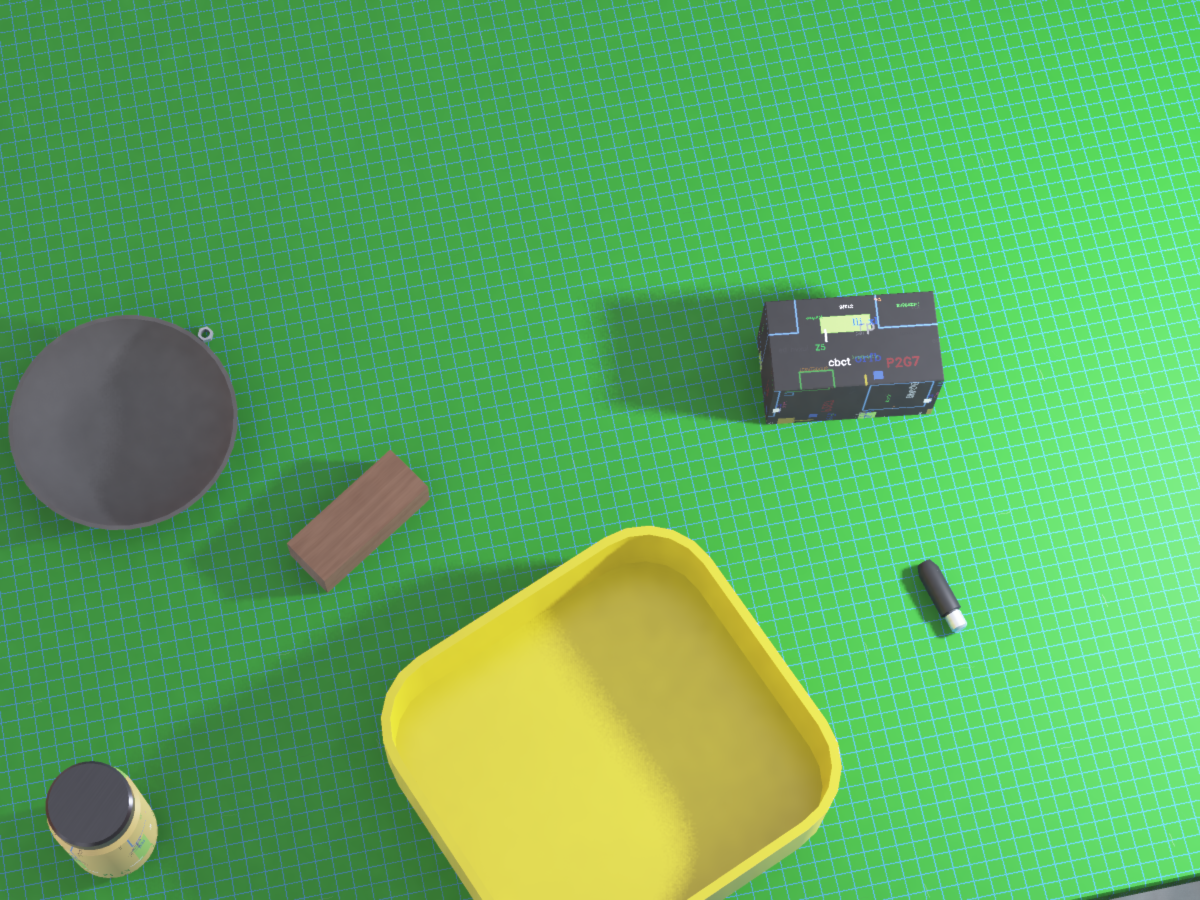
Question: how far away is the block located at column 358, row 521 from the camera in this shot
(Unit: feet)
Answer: 6.0

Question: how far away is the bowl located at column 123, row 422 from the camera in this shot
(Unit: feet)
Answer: 6.2

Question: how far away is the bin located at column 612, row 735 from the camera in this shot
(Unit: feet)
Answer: 6.0

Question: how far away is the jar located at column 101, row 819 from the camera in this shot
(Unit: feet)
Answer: 5.6

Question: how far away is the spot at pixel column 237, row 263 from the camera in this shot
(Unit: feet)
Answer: 6.3

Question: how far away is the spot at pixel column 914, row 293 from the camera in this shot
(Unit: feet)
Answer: 6.1

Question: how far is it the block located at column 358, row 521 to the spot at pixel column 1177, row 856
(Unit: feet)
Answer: 2.0

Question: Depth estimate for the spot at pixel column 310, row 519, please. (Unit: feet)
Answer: 6.1

